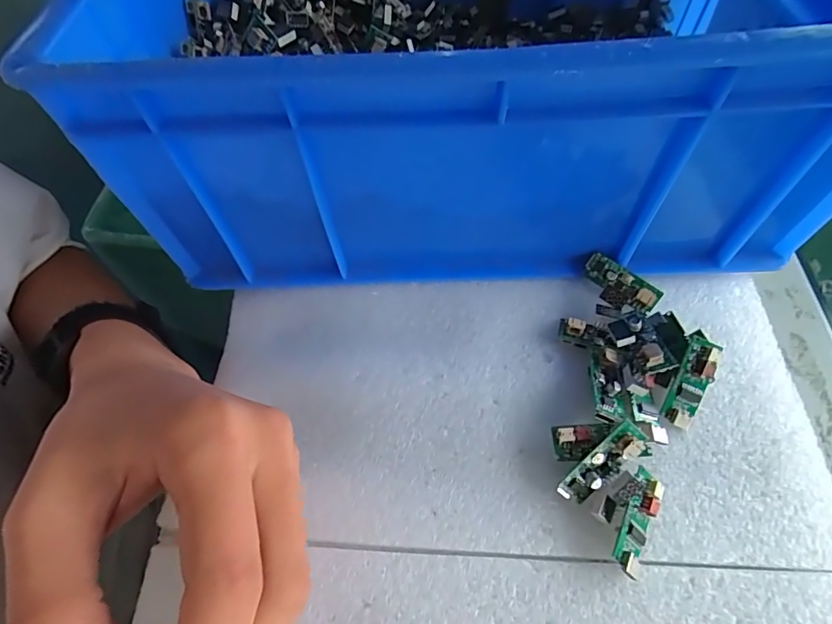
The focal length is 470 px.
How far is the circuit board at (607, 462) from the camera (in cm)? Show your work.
Edge pixels: (556, 439), (647, 439)
Physical span ≈ 3.6 cm
Apparent span = 647 - 556 = 91 px
Depth = focal length * physical span / apparent span = 470 * 3.6 / 91 = 18.6 cm
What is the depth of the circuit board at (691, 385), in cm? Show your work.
Edge pixels: (707, 339), (675, 426)
Physical span ≈ 4.0 cm
Apparent span = sqrt((707 - 675)^2 + (426 - 339)^2) = 93 px
Depth = focal length * physical span / apparent span = 470 * 4.0 / 93 = 20.2 cm
